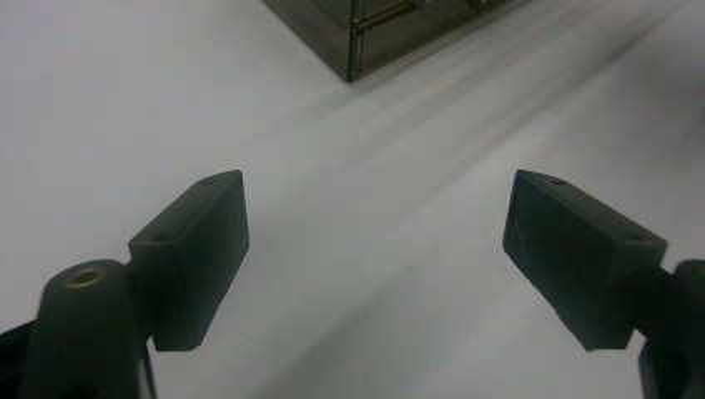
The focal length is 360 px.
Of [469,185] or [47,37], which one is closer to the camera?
[469,185]

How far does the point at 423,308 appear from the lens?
158mm

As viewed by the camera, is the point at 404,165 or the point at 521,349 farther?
the point at 404,165

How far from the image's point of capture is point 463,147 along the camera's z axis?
20.2 cm

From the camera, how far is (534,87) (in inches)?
9.00

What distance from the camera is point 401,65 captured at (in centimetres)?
22.9

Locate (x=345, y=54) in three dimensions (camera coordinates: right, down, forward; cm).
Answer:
(-0.4, -8.2, 20.3)

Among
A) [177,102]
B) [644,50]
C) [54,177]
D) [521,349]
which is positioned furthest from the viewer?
[644,50]

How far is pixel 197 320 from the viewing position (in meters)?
0.077

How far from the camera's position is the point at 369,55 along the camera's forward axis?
20.9cm

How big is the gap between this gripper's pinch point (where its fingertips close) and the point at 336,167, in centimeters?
8.3

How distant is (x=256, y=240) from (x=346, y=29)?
0.387ft

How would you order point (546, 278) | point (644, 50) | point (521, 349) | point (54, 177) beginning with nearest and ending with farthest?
point (546, 278) → point (521, 349) → point (54, 177) → point (644, 50)

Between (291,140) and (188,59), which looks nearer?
(291,140)

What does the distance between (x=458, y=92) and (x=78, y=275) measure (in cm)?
20.9

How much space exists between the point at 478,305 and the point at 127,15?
10.74 inches

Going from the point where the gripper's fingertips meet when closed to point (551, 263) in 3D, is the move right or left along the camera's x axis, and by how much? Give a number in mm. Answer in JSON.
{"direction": "right", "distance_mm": 43}

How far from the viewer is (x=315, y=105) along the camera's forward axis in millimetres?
208

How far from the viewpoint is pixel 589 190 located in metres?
0.194

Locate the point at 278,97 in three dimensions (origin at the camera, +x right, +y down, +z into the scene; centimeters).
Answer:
(-4.3, -6.0, 20.9)

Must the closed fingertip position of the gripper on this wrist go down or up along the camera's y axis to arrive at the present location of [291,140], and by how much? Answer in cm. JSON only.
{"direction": "up", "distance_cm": 2.7}

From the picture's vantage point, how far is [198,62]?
218 mm

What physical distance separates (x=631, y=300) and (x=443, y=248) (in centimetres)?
10.2

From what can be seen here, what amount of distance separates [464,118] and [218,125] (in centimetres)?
14.0

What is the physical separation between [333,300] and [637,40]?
0.939 ft

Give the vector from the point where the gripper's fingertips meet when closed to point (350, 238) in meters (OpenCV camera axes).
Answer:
(-0.006, 0.023, 0.063)

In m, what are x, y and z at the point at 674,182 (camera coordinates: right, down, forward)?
(0.180, -0.010, 0.201)
